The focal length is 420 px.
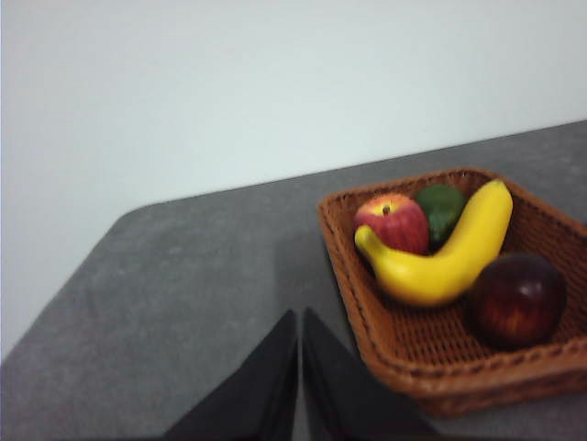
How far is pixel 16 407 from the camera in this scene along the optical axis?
1.102 ft

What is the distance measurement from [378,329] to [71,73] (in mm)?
609

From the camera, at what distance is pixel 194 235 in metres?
0.589

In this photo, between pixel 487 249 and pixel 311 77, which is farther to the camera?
pixel 311 77

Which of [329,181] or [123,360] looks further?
[329,181]

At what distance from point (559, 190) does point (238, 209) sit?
0.438 metres

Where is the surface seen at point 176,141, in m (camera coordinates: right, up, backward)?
(-0.205, 0.131, -0.690)

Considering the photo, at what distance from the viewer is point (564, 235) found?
1.092 feet

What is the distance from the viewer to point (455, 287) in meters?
0.319

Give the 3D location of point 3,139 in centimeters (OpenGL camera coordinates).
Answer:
(-46.6, 12.8, -65.4)

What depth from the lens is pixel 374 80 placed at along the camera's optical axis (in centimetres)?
68.4

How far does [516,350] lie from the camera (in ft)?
0.914

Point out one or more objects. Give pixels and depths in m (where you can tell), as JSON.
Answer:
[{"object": "red apple", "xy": [393, 222], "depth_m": 0.360}, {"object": "yellow banana", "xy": [449, 257], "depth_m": 0.330}, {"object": "green fruit", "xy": [440, 207], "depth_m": 0.403}, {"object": "brown wicker basket", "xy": [385, 334]}, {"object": "plum", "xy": [515, 299], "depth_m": 0.267}]

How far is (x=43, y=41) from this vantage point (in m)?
0.607

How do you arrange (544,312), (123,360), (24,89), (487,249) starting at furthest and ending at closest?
(24,89) > (123,360) > (487,249) > (544,312)

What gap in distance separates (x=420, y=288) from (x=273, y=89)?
0.466m

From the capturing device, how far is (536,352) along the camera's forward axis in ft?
0.715

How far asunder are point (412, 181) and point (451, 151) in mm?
312
